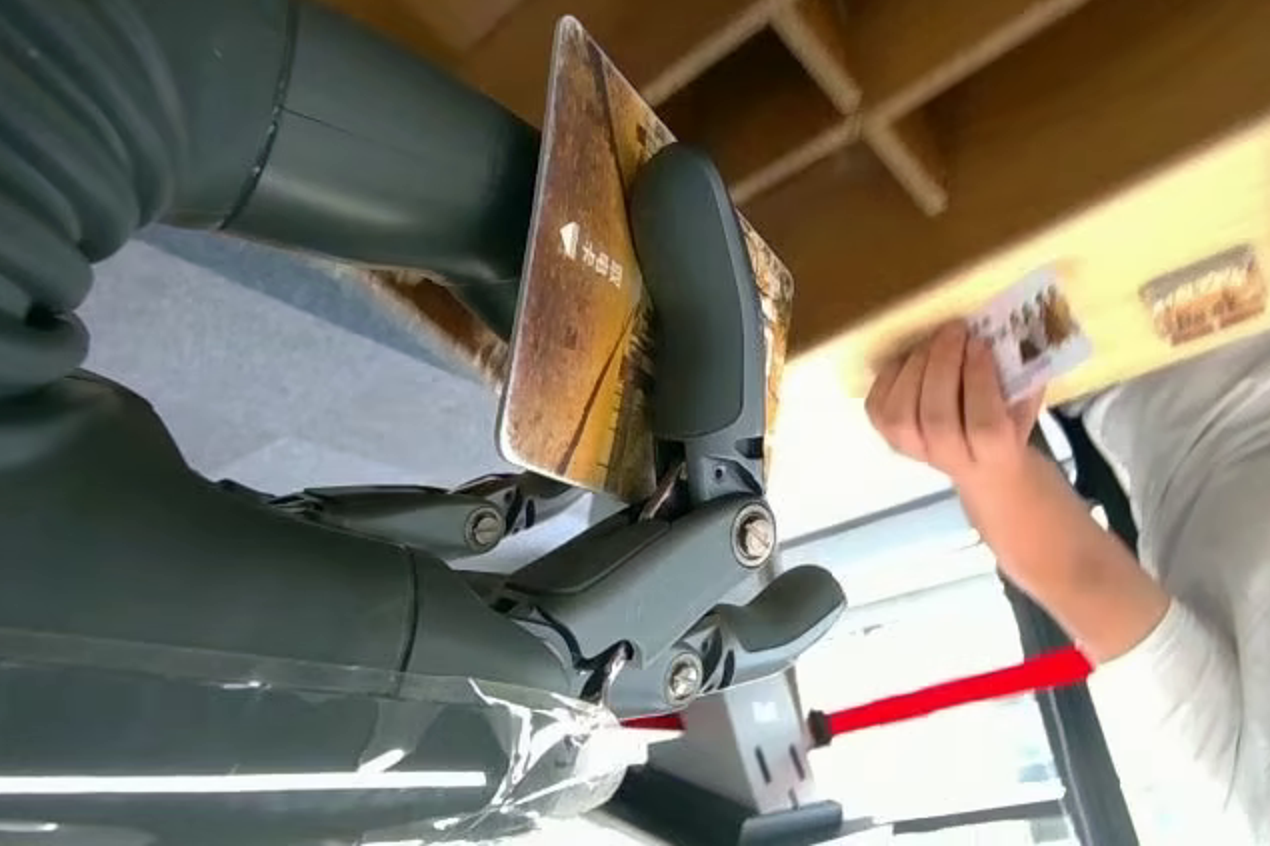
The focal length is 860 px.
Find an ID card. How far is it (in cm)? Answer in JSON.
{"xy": [1029, 329], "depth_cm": 45.2}
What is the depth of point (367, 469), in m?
2.41
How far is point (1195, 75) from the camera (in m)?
0.14
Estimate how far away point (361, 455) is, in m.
2.33
